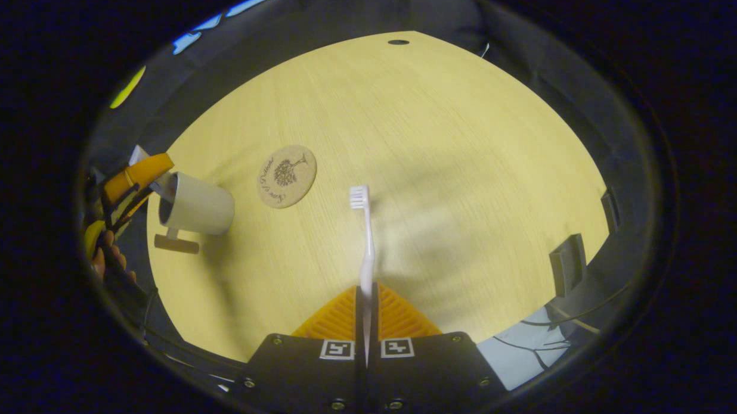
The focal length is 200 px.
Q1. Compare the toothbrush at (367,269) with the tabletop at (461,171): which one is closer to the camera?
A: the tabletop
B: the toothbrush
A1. B

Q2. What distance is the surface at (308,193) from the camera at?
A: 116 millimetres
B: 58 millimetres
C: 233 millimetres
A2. C

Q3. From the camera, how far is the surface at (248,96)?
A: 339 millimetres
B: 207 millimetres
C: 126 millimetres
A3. A

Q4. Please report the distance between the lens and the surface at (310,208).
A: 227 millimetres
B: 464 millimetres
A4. A

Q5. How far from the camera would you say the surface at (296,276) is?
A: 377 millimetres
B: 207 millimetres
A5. B

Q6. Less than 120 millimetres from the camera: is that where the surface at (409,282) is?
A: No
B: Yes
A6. A

